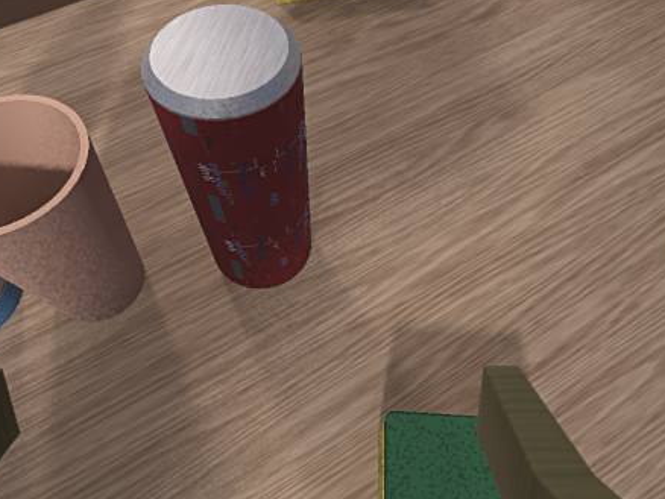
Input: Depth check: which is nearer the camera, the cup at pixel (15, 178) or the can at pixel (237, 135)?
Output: the can
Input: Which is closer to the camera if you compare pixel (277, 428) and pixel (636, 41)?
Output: pixel (277, 428)
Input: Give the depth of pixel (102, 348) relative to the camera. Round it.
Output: 10 inches
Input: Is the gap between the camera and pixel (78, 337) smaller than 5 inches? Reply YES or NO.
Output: NO
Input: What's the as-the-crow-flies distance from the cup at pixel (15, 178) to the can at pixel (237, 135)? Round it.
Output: 5 inches
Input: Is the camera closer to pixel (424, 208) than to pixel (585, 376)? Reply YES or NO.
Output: NO
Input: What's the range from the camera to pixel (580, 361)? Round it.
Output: 10 inches
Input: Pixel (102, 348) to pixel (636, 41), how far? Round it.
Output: 16 inches
